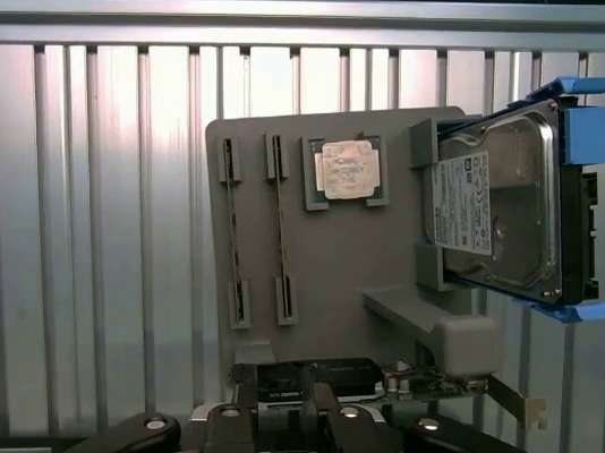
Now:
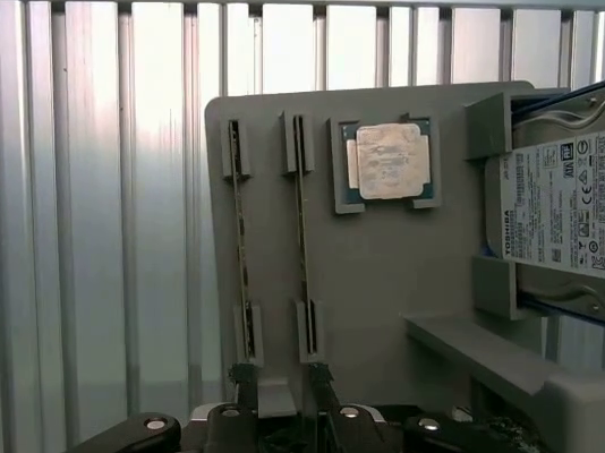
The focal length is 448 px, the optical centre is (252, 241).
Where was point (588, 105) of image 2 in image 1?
[480, 132]
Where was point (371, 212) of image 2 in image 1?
[334, 209]
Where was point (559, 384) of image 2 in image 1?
[442, 323]
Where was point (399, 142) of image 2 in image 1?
[355, 154]
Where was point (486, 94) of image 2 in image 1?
[422, 118]
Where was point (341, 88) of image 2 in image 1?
[310, 112]
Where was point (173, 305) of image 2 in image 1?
[180, 281]
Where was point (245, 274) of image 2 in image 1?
[236, 257]
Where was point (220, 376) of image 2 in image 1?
[217, 338]
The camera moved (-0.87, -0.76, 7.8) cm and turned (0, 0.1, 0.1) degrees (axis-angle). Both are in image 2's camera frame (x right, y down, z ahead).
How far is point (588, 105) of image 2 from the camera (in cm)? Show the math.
Same point in image 1: (480, 132)
Lens distortion: small
With the camera's turn undone = (480, 132) rotated by (0, -0.1, -0.1) degrees = (479, 132)
Shift in x = 479 - 588 = -109 px
Pixels from centre = 479 - 252 = 227 px
Depth = (focal length * move right - pixels from centre * move ahead) / shift = (448 * (-0.87) - 227 * 7.8) / (-109) = (-389.76 - 1770.6) / (-109) = -2160.36 / (-109) = 19.8 cm
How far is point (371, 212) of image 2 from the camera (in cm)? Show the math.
Same point in image 1: (334, 209)
Lens distortion: small
With the camera's turn undone = (334, 209) rotated by (0, -0.1, -0.1) degrees = (333, 209)
Shift in x = 333 - 371 = -38 px
Pixels from centre = 333 - 252 = 81 px
Depth = (focal length * move right - pixels from centre * move ahead) / shift = (448 * (-0.87) - 81 * 7.8) / (-38) = (-389.76 - 631.8) / (-38) = -1021.56 / (-38) = 26.9 cm
